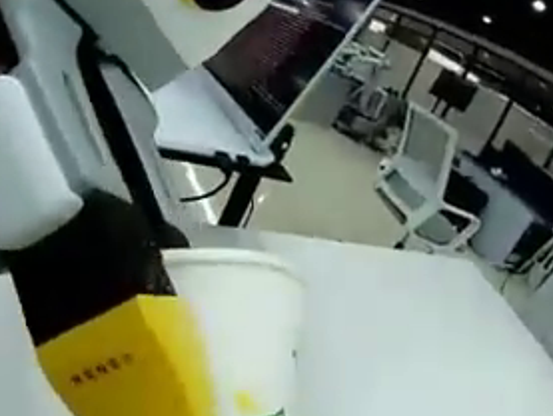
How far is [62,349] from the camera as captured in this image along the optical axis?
6.7 centimetres

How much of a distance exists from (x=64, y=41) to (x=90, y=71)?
0.023 meters

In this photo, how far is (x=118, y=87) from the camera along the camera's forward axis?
0.121 meters

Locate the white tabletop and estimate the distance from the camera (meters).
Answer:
(446, 379), 0.556 meters

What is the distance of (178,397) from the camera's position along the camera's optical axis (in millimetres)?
71

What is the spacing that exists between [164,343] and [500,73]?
18.907ft

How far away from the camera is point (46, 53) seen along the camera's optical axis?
7.7cm

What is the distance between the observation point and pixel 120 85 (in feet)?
0.403

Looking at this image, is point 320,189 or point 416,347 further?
point 320,189

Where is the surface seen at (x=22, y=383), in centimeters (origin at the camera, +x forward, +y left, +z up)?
(26.7, 19.6, -14.1)

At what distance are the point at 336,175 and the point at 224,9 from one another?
3.680 metres

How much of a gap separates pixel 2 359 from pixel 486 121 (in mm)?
5475

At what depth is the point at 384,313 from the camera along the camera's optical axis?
2.076ft

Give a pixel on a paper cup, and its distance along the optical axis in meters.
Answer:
(250,355), 0.096 meters

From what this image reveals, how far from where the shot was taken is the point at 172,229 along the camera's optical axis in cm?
11.7

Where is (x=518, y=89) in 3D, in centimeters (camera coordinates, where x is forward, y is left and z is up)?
(450.9, -310.9, 147.9)

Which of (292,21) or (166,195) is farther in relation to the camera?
(292,21)

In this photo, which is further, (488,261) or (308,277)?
(488,261)

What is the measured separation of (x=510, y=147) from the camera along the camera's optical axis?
13.187ft
